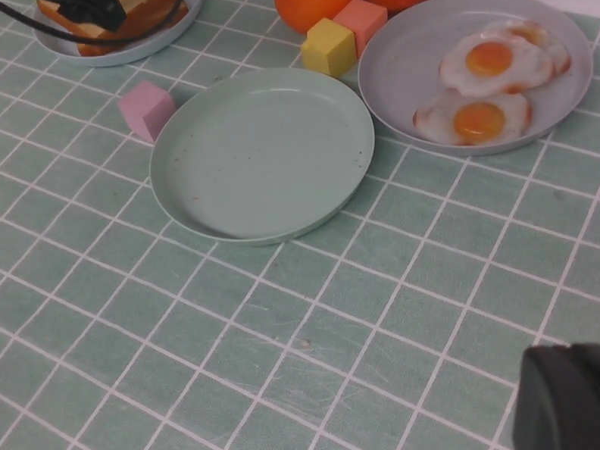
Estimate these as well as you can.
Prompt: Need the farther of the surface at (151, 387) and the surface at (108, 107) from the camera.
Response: the surface at (108, 107)

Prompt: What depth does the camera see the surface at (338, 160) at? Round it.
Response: 57 centimeters

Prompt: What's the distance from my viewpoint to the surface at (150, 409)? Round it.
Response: 47 centimeters

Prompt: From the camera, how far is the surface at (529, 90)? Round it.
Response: 57 centimeters

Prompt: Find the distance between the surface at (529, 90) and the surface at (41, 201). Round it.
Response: 44 centimeters

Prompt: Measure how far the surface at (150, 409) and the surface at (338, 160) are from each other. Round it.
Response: 25 centimeters

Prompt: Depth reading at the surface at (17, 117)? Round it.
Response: 70 centimeters

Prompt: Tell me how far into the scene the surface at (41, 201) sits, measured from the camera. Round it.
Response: 62 centimeters

